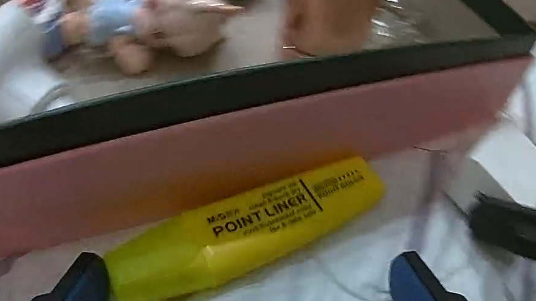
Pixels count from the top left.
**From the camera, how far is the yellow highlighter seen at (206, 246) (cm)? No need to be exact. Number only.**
11

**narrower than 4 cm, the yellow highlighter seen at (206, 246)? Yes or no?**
yes

